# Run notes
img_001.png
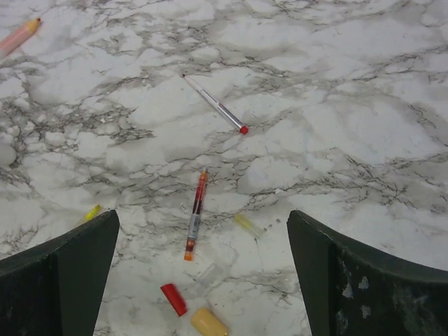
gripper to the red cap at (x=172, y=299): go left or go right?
left

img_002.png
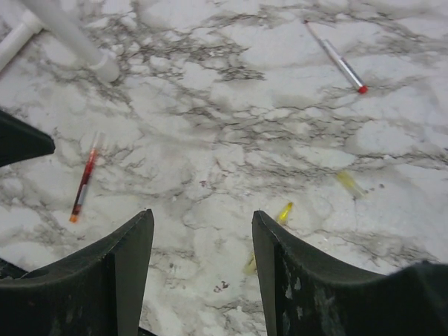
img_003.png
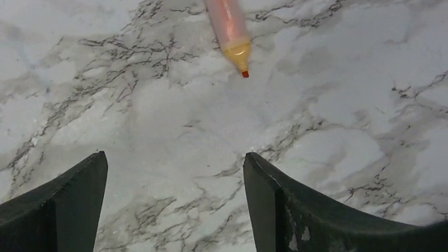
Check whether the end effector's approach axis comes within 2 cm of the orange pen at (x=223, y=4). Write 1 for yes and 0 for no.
0

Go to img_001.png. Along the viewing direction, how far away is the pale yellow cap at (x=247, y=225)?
36 cm

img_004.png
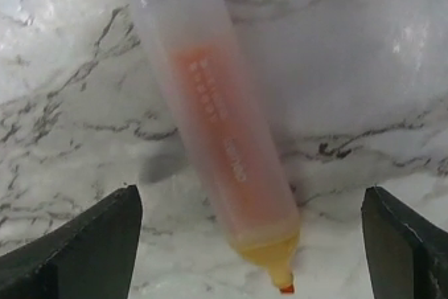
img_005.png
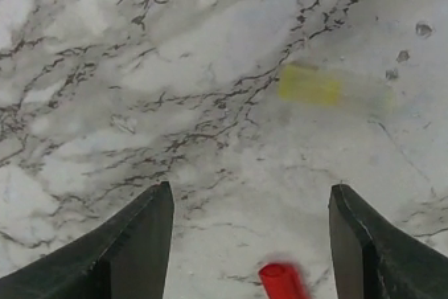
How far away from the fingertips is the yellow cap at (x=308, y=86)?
6 cm

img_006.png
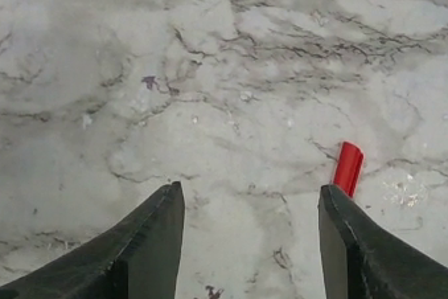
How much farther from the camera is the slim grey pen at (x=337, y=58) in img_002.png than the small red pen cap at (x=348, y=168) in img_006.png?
8 cm

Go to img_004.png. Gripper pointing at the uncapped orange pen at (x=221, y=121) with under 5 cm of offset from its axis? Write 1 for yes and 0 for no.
1

